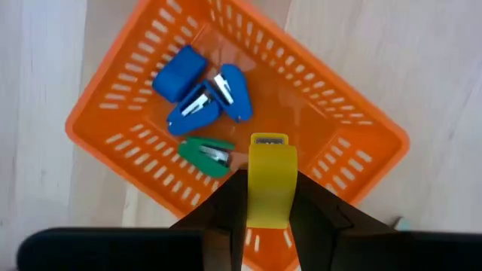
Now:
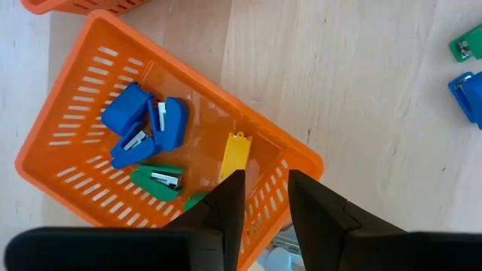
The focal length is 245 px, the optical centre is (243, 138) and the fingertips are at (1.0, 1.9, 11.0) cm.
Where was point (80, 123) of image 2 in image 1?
[131, 85]
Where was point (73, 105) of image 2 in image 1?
[129, 63]
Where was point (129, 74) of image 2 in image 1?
[183, 35]
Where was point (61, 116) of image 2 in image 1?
[117, 75]
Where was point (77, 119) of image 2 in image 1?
[130, 80]
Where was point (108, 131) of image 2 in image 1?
[150, 98]
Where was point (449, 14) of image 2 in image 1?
out of view
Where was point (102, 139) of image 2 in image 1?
[144, 107]
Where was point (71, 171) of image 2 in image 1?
[118, 138]
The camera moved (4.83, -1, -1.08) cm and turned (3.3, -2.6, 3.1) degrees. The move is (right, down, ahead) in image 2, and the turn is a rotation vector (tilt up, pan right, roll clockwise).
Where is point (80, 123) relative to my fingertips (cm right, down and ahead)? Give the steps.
In image 1: (131, 85)
Lens distortion: small
With the camera's turn undone = (131, 85) rotated by (-3.3, 2.6, -3.1) degrees = (143, 106)
Shift in x = 143 - 80 = 63 px
Pixels from centre = 143 - 243 = -100 px
Depth = (focal length × move right - pixels from centre × move ahead) / shift = (245 × 4.83 - (-100) × (-1.08)) / 63 = (1183.35 - 108) / 63 = 1075.35 / 63 = 17.1 cm
Right of the camera = (x - centre x) × depth / focal length = (80 - 243) × 17.1 / 245 = -11.4 cm
Down from the camera = (y - centre y) × depth / focal length = (123 - 138) × 17.1 / 245 = -1.0 cm
From the fingertips = (right, down, depth) - fingertips = (-11.4, -1.0, 17.1) - (1.0, 1.9, 11.0) = (-12.4, -2.9, 6.1) cm
Between the fingers? no
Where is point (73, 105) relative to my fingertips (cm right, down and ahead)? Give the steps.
In image 1: (129, 63)
Lens distortion: small
With the camera's turn undone = (129, 63) rotated by (-3.3, 2.6, -3.1) degrees = (140, 85)
Shift in x = 140 - 73 = 67 px
Pixels from centre = 140 - 243 = -103 px
Depth = (focal length × move right - pixels from centre × move ahead) / shift = (245 × 4.83 - (-103) × (-1.08)) / 67 = (1183.35 - 111.24) / 67 = 1072.11 / 67 = 16.0 cm
Right of the camera ≈ -11.3 cm
Down from the camera ≈ -2.2 cm
From the fingertips = (right, down, depth) - fingertips = (-11.3, -2.2, 16.0) - (1.0, 1.9, 11.0) = (-12.3, -4.1, 5.0) cm
Between the fingers? no
